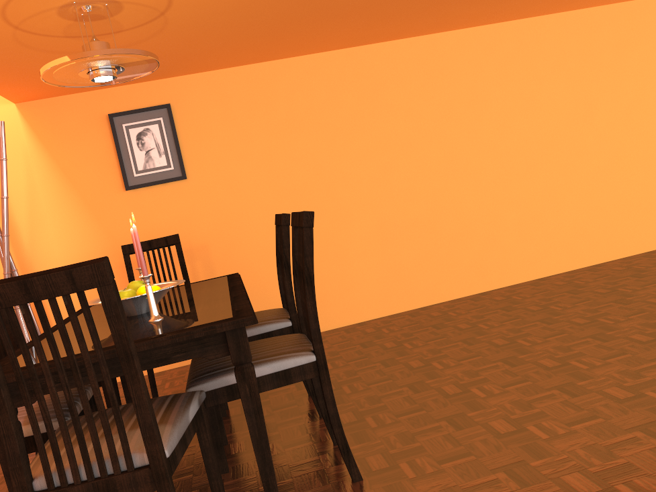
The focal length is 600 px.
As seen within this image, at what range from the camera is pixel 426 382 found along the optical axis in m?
2.45

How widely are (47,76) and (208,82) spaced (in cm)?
147

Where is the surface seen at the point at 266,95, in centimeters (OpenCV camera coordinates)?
(-38, -92, 365)

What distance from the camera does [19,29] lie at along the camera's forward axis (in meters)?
2.33

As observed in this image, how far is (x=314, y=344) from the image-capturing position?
1.71 meters

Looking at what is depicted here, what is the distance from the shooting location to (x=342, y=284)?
3.79 m

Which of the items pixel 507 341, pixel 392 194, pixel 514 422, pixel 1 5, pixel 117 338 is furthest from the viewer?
pixel 392 194

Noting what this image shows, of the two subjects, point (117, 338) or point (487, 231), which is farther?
point (487, 231)

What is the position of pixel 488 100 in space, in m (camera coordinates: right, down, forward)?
(1.05, -0.96, 3.91)

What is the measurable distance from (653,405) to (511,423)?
423mm

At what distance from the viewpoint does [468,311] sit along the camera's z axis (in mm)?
3510

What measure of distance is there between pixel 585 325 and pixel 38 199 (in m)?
3.02

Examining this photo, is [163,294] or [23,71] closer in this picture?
[163,294]

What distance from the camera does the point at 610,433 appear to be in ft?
5.61

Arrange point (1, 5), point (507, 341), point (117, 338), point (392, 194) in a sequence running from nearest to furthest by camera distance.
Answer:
point (117, 338) → point (1, 5) → point (507, 341) → point (392, 194)

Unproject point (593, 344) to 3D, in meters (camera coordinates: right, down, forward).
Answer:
(1.11, 0.41, 2.49)

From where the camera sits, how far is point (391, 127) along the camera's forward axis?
380cm

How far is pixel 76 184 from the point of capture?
348 cm

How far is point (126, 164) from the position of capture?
3.51 metres

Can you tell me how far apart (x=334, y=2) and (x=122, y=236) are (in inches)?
71.6

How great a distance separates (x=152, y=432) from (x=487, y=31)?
3532 mm

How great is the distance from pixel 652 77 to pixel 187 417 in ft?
13.4

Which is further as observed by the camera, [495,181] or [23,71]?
[495,181]
